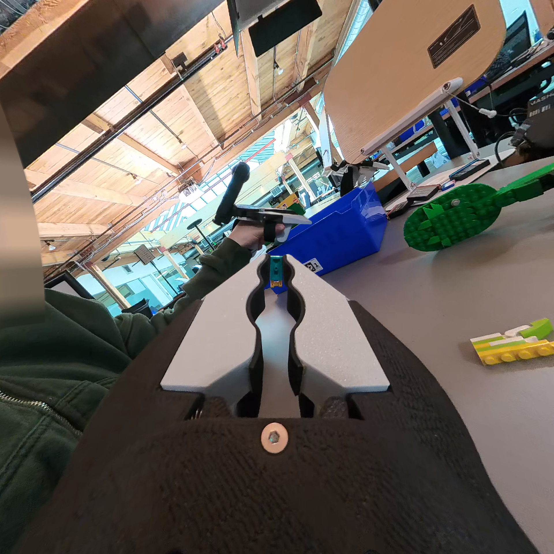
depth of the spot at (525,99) about 1.66m
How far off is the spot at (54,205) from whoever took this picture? about 4.25m
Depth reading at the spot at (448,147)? about 0.68m
